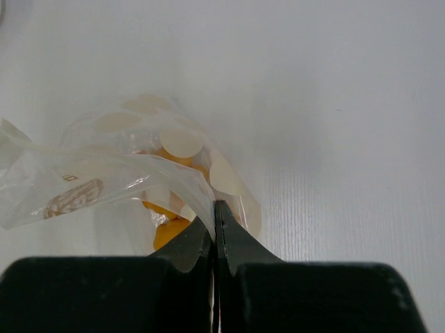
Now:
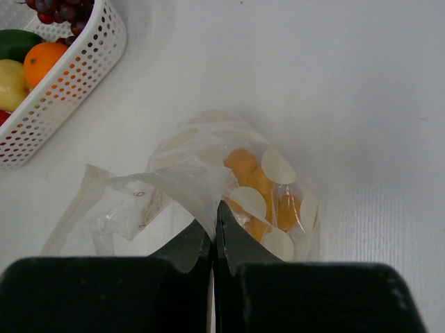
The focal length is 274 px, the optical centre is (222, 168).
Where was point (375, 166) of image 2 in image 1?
[299, 158]
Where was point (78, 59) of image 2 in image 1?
out of view
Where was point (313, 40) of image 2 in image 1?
[234, 24]
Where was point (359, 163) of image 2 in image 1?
[284, 155]
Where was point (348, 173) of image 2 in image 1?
[274, 166]
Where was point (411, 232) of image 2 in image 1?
[332, 221]
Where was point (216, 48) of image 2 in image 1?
[126, 27]
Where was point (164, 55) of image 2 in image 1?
[59, 30]
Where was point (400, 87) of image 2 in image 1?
[318, 78]
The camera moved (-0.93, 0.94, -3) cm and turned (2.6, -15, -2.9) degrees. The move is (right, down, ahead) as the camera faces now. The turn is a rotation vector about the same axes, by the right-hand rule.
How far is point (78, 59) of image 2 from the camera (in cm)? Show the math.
Same point in image 1: out of view, so can't triangulate
Depth by eye ≈ 33.2 cm
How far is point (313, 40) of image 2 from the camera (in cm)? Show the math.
Same point in image 1: (234, 24)
Lens distortion: small
With the camera's turn undone = (234, 24) rotated by (-2.6, 15, 2.9) degrees = (315, 35)
Disparity in y = 35 − 40 = -5 px, too small to triangulate
Depth by eye ≈ 32.0 cm
